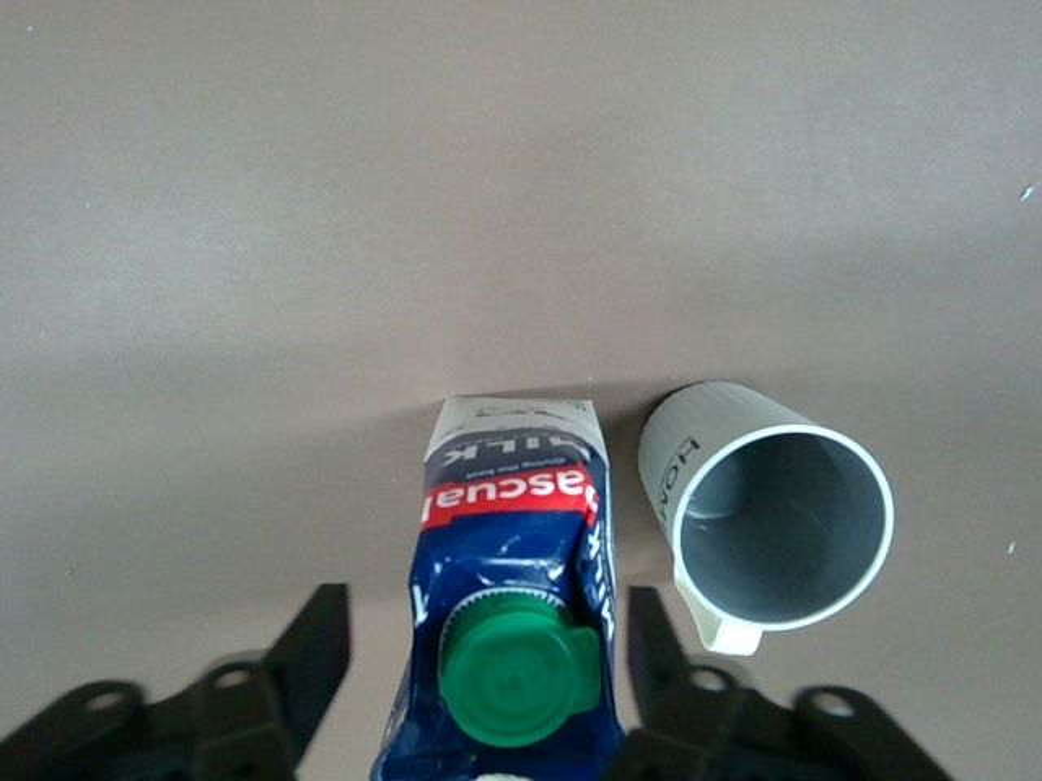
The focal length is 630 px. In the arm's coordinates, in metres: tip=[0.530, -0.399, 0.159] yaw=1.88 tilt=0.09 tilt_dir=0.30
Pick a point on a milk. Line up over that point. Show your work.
Milk: pixel (513, 586)
Where the gripper would land: (486, 635)
Offset right in the image ≈ 0.008 m
Offset up in the image ≈ 0.025 m
Image right, in the arm's axes = (cos(yaw), sin(yaw)) = (cos(1.88), sin(1.88)) = (-0.304, 0.953)
Image up, in the arm's axes = (-sin(yaw), cos(yaw)) = (-0.953, -0.304)
Move = offset right · image right + offset up · image up = 0.008 · (-0.304, 0.953) + 0.025 · (-0.953, -0.304) = (-0.026, 0.000) m
Target = tip + move = (0.530, -0.399) + (-0.026, 0.000) = (0.504, -0.399) m
Distance to move = √((-0.026)² + 0.000²) = 0.026 m
Lined up already (within 0.02 m)? 0.026 ≥ 0.02, so no
